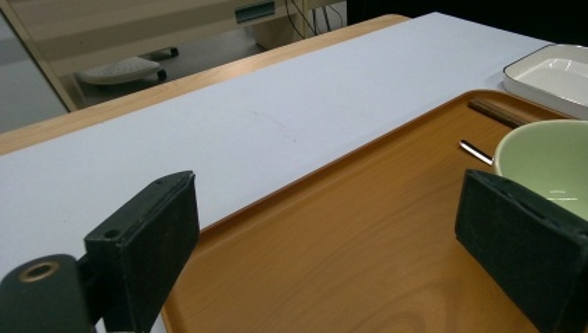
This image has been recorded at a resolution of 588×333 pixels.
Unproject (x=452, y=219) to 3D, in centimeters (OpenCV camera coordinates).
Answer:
(11.6, 3.9, 21.9)

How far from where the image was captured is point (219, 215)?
0.238m

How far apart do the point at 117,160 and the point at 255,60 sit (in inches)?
11.38

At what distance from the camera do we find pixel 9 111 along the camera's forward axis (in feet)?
3.552

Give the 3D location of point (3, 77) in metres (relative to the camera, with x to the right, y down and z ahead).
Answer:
(-1.001, -0.306, 1.029)

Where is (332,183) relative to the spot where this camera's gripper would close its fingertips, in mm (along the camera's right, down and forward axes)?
(22, 8, 140)

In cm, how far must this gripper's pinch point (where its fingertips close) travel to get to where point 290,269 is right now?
10.6

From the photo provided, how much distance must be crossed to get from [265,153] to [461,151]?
0.181 metres

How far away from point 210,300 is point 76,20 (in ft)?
4.290

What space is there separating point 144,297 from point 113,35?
1.406m

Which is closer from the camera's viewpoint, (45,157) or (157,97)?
(45,157)

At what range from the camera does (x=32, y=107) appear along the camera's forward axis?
3.668 ft

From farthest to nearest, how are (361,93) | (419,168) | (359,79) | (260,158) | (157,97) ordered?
1. (157,97)
2. (359,79)
3. (361,93)
4. (260,158)
5. (419,168)

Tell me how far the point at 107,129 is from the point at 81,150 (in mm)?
37

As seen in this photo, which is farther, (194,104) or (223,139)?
(194,104)

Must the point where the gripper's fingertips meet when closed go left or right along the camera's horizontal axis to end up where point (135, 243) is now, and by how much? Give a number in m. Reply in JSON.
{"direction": "left", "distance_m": 0.043}

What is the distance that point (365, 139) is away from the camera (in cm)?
29.9

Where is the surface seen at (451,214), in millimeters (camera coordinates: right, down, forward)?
(116, 36, 223)

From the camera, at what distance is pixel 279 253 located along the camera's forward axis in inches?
8.20

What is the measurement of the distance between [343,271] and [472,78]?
317mm

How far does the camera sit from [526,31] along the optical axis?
2.801 ft

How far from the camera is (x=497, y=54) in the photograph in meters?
0.422

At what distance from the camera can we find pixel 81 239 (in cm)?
22.8

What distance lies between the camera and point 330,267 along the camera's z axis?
199 millimetres

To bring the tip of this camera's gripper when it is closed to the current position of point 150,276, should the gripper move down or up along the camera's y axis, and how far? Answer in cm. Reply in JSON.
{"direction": "down", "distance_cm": 1.8}

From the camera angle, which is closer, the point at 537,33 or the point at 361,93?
the point at 361,93

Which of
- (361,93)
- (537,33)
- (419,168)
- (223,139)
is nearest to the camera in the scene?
(419,168)
